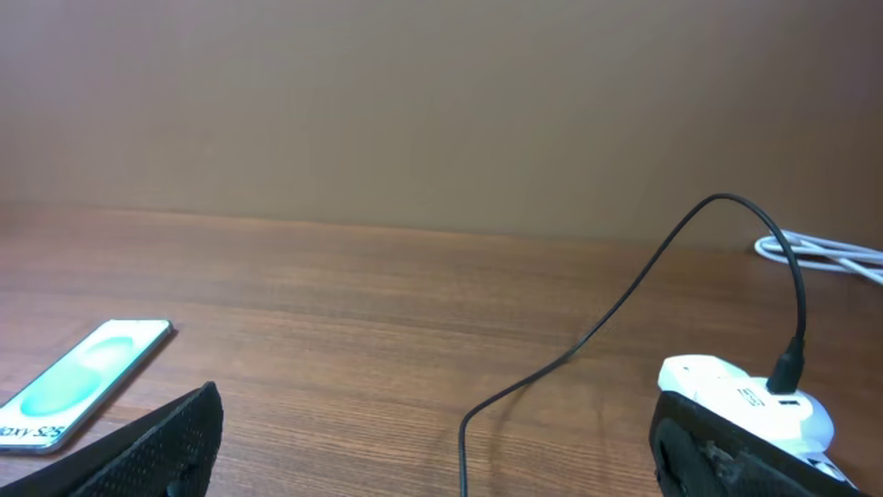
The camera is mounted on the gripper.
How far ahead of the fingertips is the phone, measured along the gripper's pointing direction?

0.178 meters.

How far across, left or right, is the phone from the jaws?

0.284 meters left.

